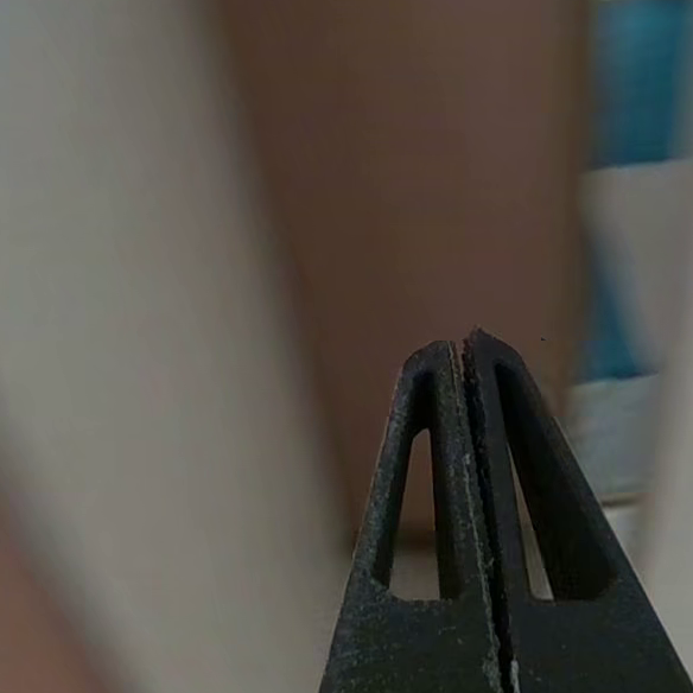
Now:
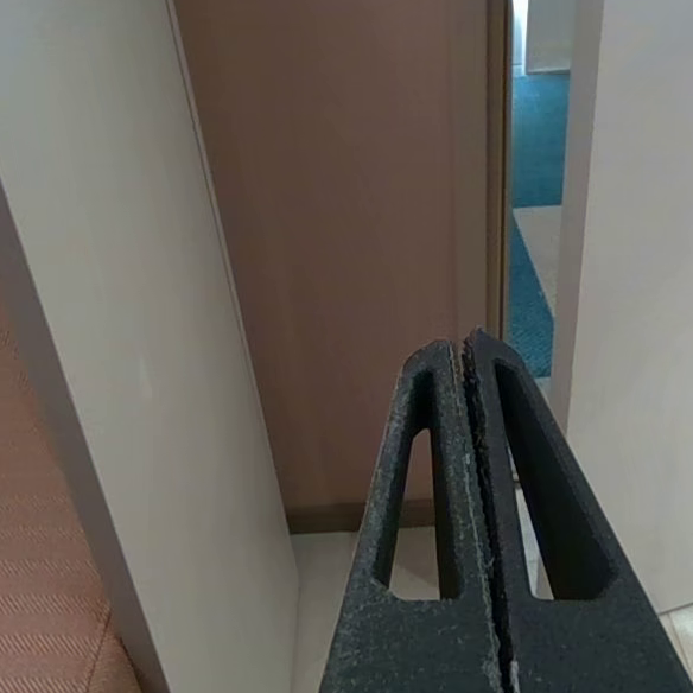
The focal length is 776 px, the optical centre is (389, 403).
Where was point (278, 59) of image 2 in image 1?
[337, 97]
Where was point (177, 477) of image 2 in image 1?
[245, 615]
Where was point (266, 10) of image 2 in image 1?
[322, 45]
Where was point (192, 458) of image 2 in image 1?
[261, 577]
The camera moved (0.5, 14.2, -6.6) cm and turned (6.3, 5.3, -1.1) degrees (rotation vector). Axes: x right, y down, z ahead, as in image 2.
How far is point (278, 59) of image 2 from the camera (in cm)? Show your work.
Match in image 1: (337, 97)
Lens distortion: small
Corrected for the turn = (337, 97) rotated by (-6.3, -5.3, 1.1) degrees = (272, 188)
Disparity in y = 188 − 59 = 129 px
Pixels from centre = 188 − 403 = -215 px
Depth = (focal length × move down − pixels from centre × move ahead) ÷ disparity = (776 × 14.2 − (-215) × (-6.6)) ÷ 129 = (11019.2 − 1419) ÷ 129 = 9600.2 ÷ 129 = 74.4 cm
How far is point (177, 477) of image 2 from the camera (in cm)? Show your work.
Match in image 1: (245, 615)
Lens distortion: small
Corrected for the turn = (245, 615) rotated by (-6.3, -5.3, 1.1) degrees = (157, 712)
Disparity in y = 712 − 477 = 235 px
Pixels from centre = 712 − 403 = 309 px
Depth = (focal length × move down − pixels from centre × move ahead) ÷ disparity = (776 × 14.2 − 309 × (-6.6)) ÷ 235 = (11019.2 − (-2039.4)) ÷ 235 = 13058.6 ÷ 235 = 55.6 cm
